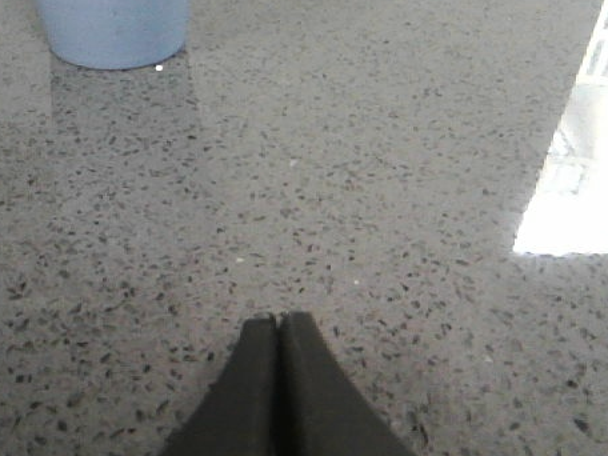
Q: From this vantage point, how far off is pixel (395, 140)?
A: approximately 0.229 m
Q: Straight-line distance, pixel (395, 140) to pixel (488, 168)?
A: approximately 0.033 m
Q: What's the camera's distance to pixel (455, 326)?
A: approximately 0.167 m
Q: Order pixel (395, 51) and pixel (488, 168) by distance to the camera: which is closest?
A: pixel (488, 168)
Q: Can you tell how far pixel (296, 191) is from the camera?
A: approximately 0.203 m
Q: What's the distance to pixel (12, 252) from the camera position?
A: approximately 0.174 m
